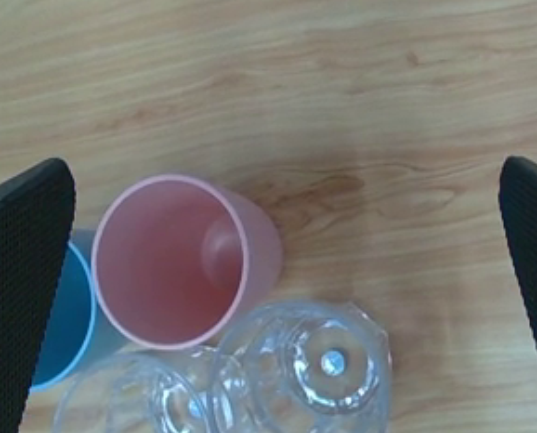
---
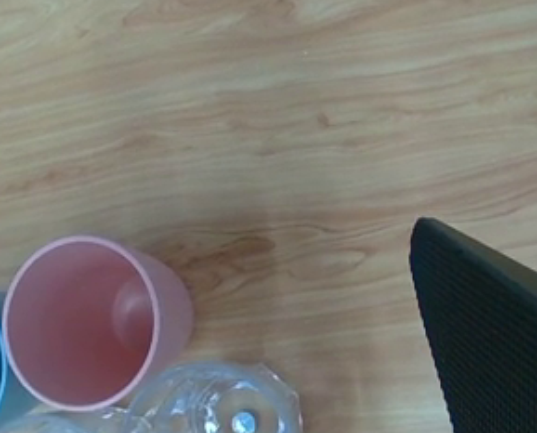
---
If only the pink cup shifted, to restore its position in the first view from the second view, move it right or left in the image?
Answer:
right
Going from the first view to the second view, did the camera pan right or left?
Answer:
right
